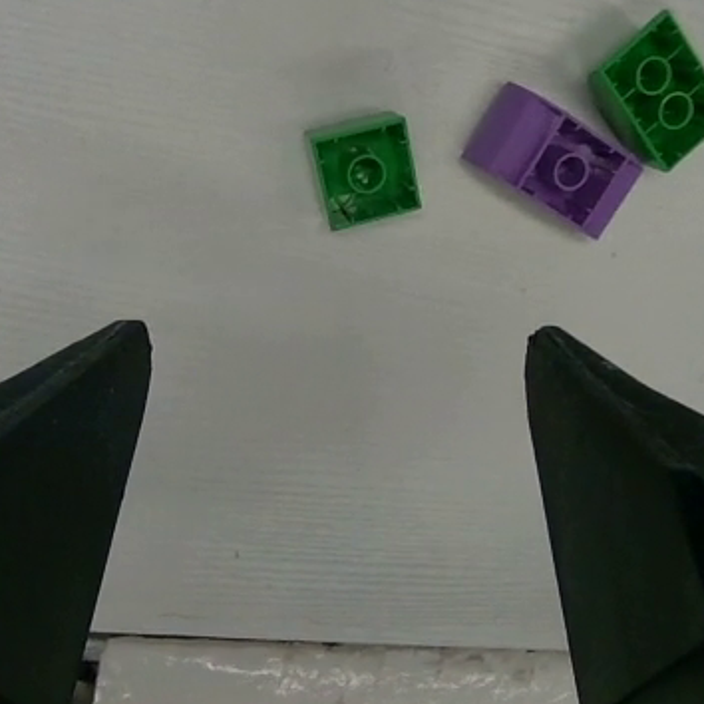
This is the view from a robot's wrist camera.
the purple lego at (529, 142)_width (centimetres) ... 3
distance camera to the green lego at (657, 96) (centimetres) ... 27
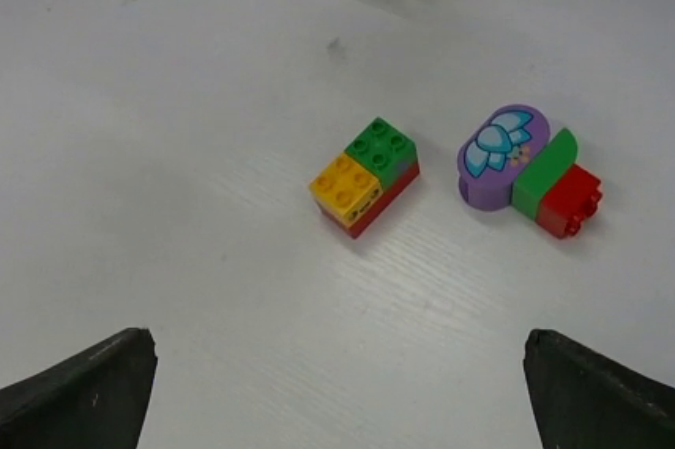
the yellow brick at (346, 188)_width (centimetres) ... 4
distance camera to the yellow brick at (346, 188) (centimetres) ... 37
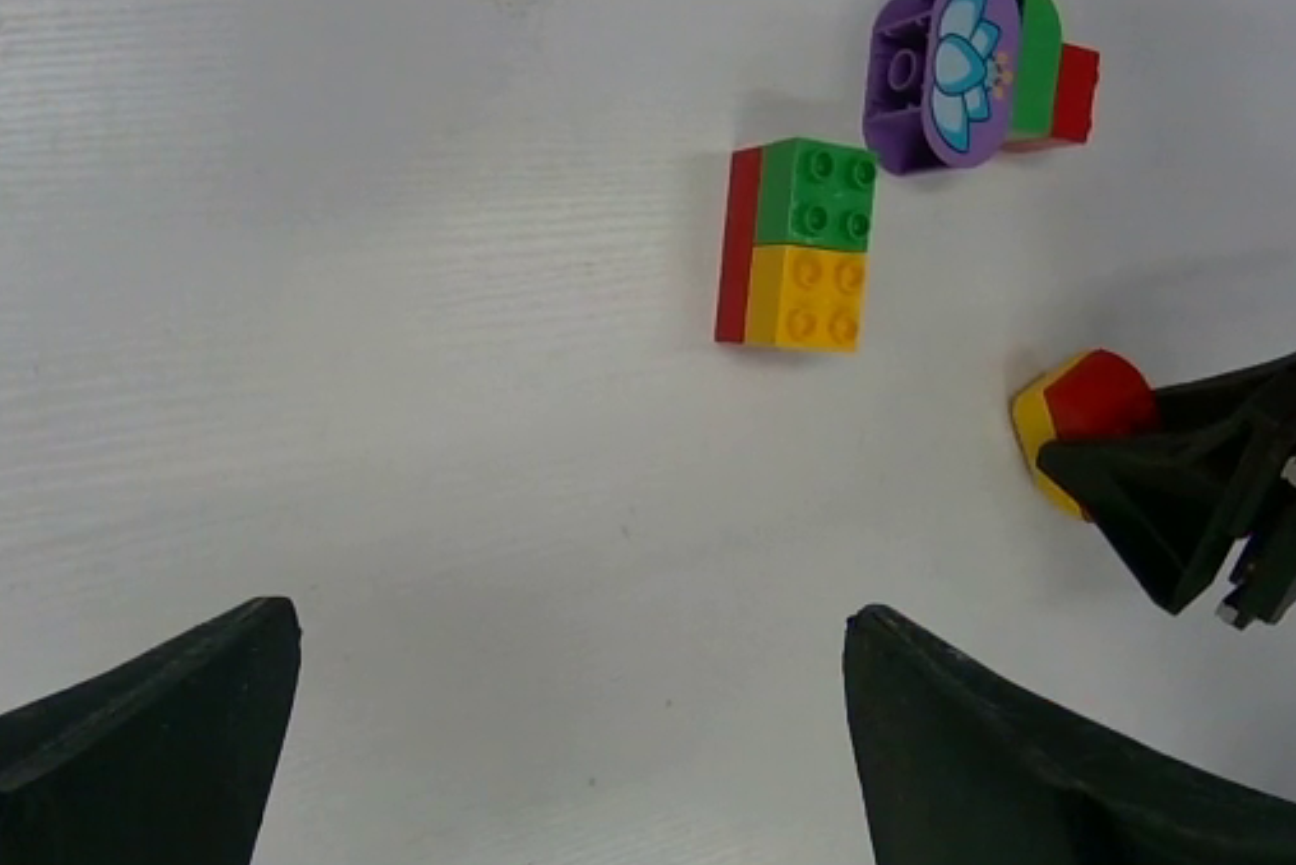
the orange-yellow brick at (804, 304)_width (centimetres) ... 4
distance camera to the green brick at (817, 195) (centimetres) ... 30
